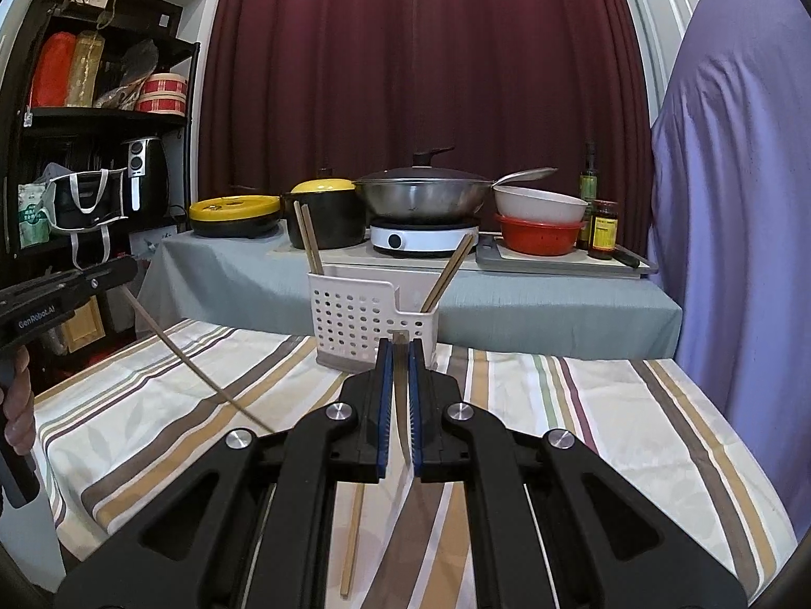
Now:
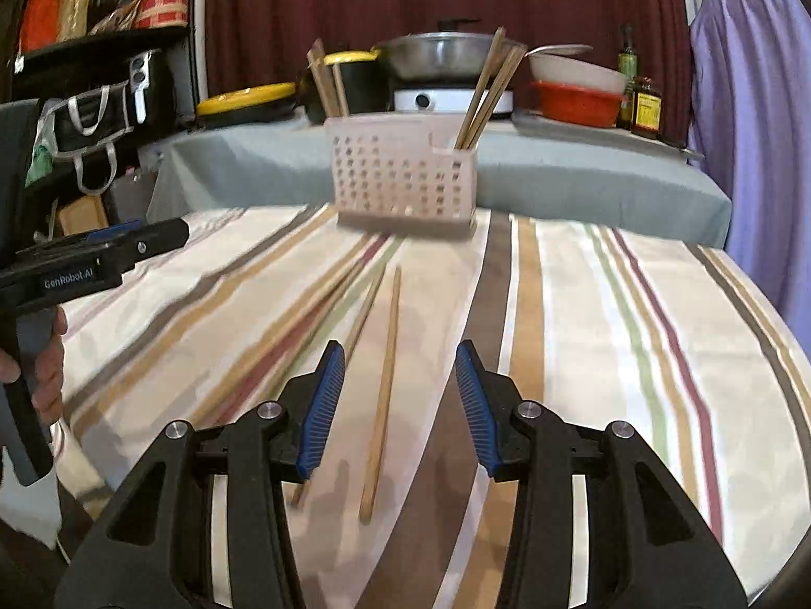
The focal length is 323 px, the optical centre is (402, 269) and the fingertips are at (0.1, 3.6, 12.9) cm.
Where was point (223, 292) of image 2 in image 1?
[222, 418]
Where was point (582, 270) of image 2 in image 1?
[525, 407]
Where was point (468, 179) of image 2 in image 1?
[429, 334]
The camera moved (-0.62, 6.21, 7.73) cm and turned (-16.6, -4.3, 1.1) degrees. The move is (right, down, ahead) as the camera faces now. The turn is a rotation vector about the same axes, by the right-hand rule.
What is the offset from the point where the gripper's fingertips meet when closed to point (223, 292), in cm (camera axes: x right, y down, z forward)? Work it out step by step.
Same point in image 1: (222, 418)
Lens distortion: too large to triangulate
Depth by eye: about 30.2 cm
Right of the camera: about -18.7 cm
Down from the camera: about 2.4 cm
Offset = (right, down, depth) - fingertips = (-18.7, 2.4, 30.2) - (0.1, 3.6, 12.9) = (-18.8, -1.2, 17.3) cm
Between the fingers? no
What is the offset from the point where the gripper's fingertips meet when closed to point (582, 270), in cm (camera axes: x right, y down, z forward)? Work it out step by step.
Same point in image 1: (525, 407)
Lens distortion: too large to triangulate
Depth by eye: about 30.4 cm
Right of the camera: about 19.2 cm
Down from the camera: about 0.1 cm
Offset = (right, down, depth) - fingertips = (19.2, 0.1, 30.4) - (0.1, 3.6, 12.9) = (19.1, -3.5, 17.5) cm
Between the fingers? no
